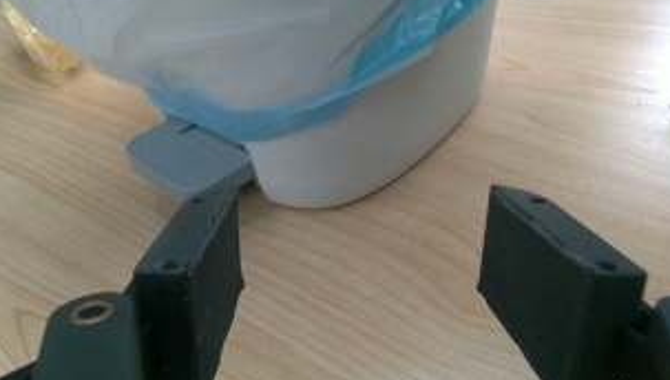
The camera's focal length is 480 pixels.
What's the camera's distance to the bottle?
not in this picture
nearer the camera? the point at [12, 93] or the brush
not in view
